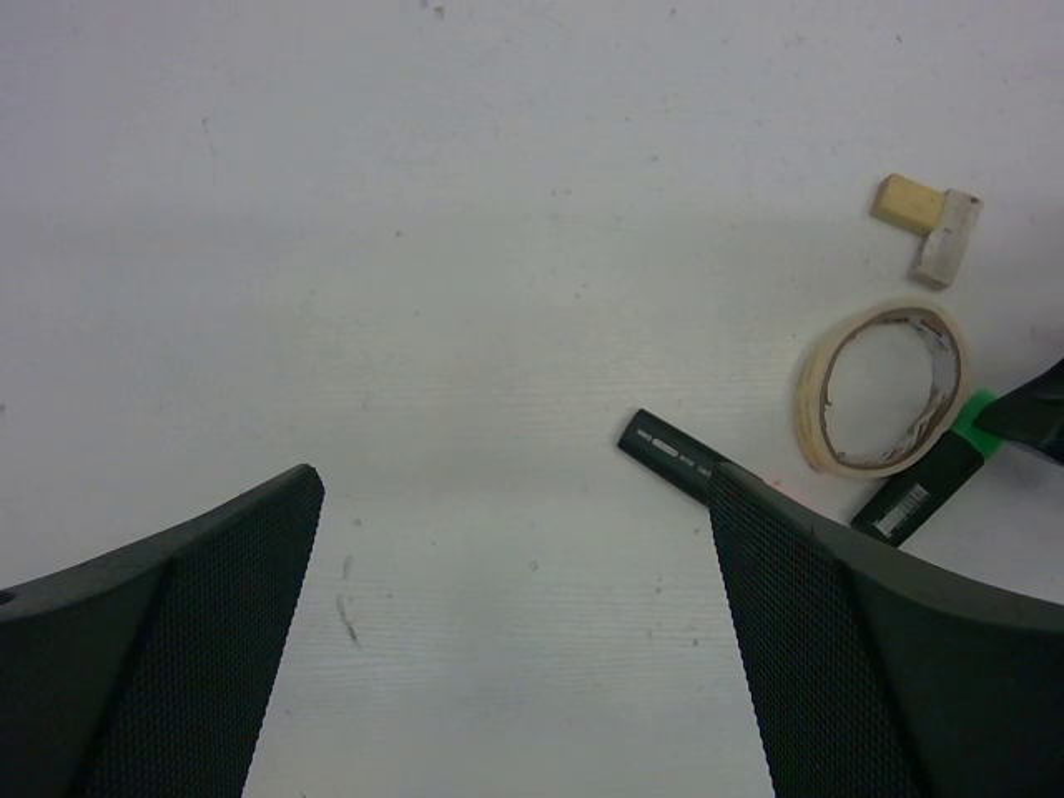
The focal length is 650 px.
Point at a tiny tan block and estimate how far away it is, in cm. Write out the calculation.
Position in the image: (910, 206)
Endpoints: (878, 192), (938, 217)
Apparent size = sqrt((938 - 878)**2 + (217 - 192)**2) = 65 px
Real size ~ 3.6 cm
Depth = focal length * real size / apparent size = 650 * 3.6 / 65 = 36.0 cm
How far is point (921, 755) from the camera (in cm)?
6.9
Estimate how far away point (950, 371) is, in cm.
34.1
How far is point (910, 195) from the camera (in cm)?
35.0
